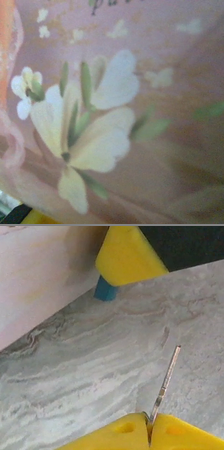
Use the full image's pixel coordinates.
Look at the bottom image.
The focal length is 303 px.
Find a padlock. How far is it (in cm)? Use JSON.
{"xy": [106, 290], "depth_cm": 15.3}
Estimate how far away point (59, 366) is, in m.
0.205
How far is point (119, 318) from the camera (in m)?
0.257
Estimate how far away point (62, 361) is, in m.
0.208
